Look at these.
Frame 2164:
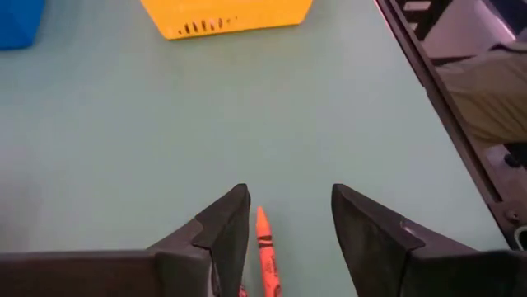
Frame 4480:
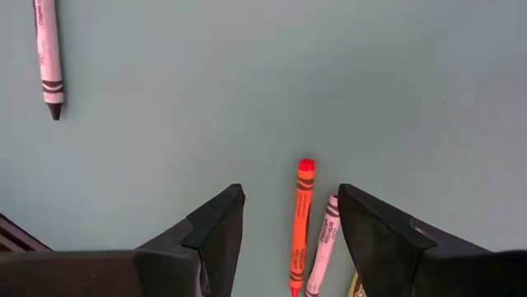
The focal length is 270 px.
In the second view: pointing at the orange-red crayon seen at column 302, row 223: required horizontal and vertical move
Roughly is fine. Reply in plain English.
The offset is 10 mm right and 32 mm down.

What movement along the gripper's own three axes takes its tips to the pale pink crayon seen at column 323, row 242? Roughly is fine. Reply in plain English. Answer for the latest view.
That's 22 mm right, 46 mm down and 29 mm forward.

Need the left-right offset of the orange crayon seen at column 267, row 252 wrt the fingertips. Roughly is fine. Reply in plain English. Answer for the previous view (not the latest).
10 mm left.

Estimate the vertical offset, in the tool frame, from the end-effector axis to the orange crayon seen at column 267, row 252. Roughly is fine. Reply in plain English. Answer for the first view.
Moving 45 mm down aligns it.

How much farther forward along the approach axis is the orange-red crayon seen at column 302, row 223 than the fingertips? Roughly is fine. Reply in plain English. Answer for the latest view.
About 28 mm along the axis.

